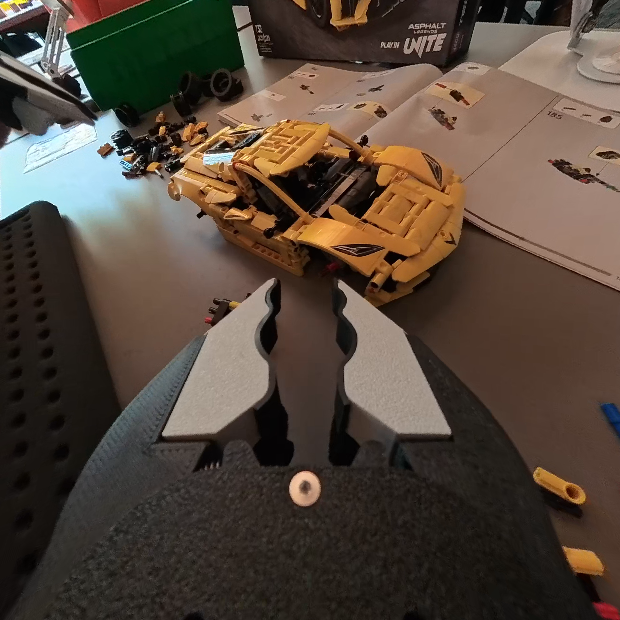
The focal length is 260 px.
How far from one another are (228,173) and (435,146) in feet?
0.634

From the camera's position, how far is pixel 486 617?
3.6 cm

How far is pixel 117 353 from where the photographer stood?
0.211 m

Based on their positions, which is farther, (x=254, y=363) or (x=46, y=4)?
(x=46, y=4)

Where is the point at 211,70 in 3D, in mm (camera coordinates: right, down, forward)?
(-189, -458, 498)

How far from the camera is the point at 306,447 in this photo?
15.0 centimetres

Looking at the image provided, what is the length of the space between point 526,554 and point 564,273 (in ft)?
0.647

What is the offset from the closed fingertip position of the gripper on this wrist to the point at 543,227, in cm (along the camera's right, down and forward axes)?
(17.5, -4.6, 4.1)

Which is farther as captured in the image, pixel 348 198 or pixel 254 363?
pixel 348 198

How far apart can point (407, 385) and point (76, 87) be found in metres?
0.958

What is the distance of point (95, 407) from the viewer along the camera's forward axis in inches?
6.85

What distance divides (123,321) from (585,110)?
469mm

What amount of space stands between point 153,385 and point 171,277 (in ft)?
0.648

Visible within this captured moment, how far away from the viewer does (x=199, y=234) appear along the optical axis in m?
0.272

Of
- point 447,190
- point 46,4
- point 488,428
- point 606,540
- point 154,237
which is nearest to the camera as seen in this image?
point 488,428

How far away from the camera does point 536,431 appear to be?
5.24 inches

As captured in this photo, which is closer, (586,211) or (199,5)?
(586,211)

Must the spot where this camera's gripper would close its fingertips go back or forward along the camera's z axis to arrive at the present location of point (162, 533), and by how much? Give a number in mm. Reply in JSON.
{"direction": "back", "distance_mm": 108}

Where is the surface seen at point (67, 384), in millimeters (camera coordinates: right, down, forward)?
(-169, 52, 181)

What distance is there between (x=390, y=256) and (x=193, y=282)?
173mm

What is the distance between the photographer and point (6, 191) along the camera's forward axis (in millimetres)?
428

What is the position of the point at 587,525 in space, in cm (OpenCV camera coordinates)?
(12.0, 9.3, 11.3)

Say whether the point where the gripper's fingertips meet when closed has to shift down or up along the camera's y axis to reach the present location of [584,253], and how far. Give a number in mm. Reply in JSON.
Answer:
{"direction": "up", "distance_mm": 24}

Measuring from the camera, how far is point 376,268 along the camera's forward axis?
0.156 m

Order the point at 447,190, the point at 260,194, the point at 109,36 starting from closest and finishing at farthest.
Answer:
the point at 447,190
the point at 260,194
the point at 109,36

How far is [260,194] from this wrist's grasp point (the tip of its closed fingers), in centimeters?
11.3

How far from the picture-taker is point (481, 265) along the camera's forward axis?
0.620 feet
